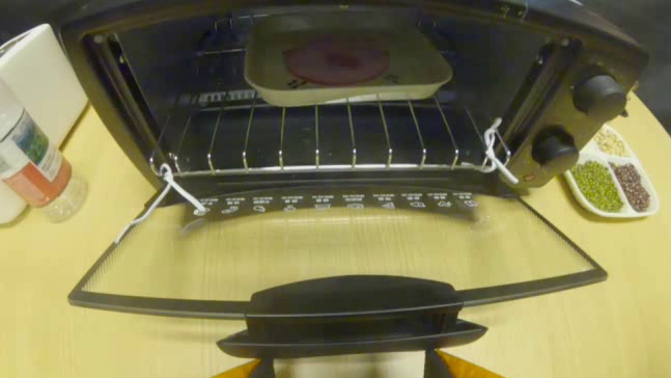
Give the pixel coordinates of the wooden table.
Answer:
[19,332]

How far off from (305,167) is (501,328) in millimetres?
204

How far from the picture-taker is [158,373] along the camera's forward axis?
0.18 metres

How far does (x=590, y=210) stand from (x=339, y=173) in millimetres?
255

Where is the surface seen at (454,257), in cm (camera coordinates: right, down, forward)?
(9.3, 5.9, 24.1)

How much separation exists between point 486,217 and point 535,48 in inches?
6.39

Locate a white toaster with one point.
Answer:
(39, 78)

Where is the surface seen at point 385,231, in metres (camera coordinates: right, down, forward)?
(0.039, 0.037, 0.255)

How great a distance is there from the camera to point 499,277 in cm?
22.7

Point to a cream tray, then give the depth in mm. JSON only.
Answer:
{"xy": [402, 83], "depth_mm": 266}

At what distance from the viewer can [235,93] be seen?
284 mm

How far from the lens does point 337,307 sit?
118 millimetres

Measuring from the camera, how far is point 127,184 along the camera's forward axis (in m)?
0.30

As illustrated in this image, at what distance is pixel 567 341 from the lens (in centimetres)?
19.5

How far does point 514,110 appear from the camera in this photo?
20.8cm

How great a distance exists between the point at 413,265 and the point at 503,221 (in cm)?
9.6

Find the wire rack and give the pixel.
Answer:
[319,140]

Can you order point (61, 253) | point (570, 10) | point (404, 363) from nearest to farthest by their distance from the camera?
1. point (570, 10)
2. point (404, 363)
3. point (61, 253)

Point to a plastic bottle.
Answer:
(8, 135)

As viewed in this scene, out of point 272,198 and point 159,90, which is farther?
point 272,198

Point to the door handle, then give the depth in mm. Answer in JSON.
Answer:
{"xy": [351, 317], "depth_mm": 115}

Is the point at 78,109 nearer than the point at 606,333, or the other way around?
the point at 606,333

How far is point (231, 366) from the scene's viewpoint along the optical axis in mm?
191
